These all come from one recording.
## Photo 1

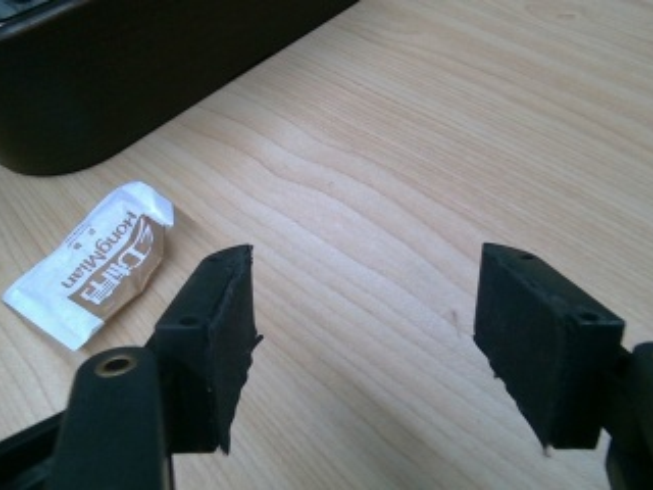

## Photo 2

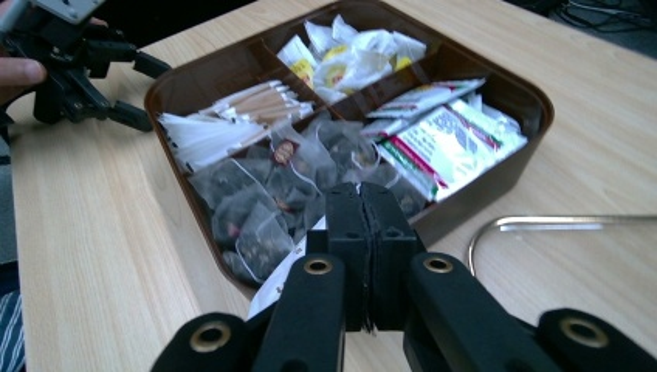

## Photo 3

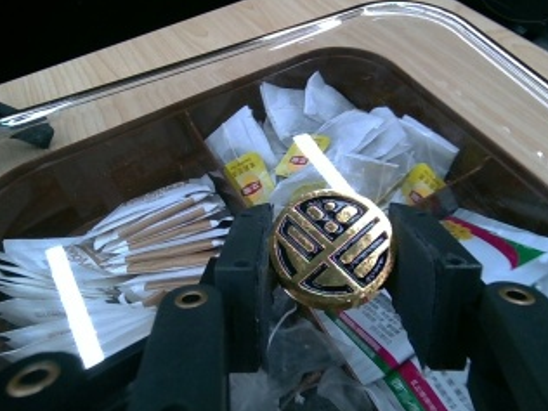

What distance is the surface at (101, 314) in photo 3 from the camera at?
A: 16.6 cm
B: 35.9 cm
A
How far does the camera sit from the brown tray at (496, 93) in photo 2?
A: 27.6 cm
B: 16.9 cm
A
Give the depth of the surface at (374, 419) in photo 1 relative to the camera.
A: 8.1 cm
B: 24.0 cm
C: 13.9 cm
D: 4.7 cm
C
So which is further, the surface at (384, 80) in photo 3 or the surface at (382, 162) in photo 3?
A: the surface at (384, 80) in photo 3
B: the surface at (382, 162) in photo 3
A
